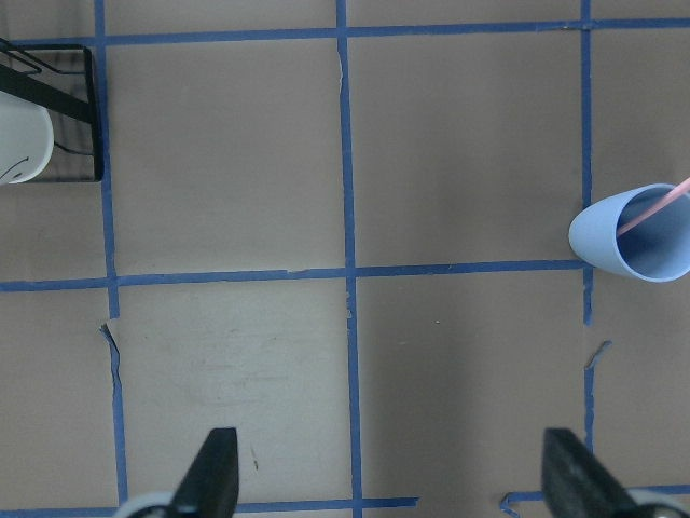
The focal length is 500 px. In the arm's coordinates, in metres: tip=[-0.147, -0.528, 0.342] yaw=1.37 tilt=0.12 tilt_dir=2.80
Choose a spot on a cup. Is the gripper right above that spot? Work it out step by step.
Cup: at (636, 232)
Spot straight below the gripper: (358, 320)
Gap right in the picture ≈ 0.268 m
Gap up in the picture ≈ 0.080 m
Picture right, in the arm's axes = (cos(yaw), sin(yaw)) = (cos(1.37), sin(1.37)) = (0.199, 0.980)
Picture up, in the arm's axes = (-sin(yaw), cos(yaw)) = (-0.980, 0.199)
Move = gap right * picture right + gap up * picture up = 0.268 * (0.199, 0.980) + 0.080 * (-0.980, 0.199) = (-0.025, 0.279) m
New position = tip + move = (-0.147, -0.528) + (-0.025, 0.279) = (-0.172, -0.249) m
Length of the move = sqrt((-0.025)^2 + 0.279^2) = 0.280 m
Lined up (within 0.02 m)? 0.280 >= 0.02, so no
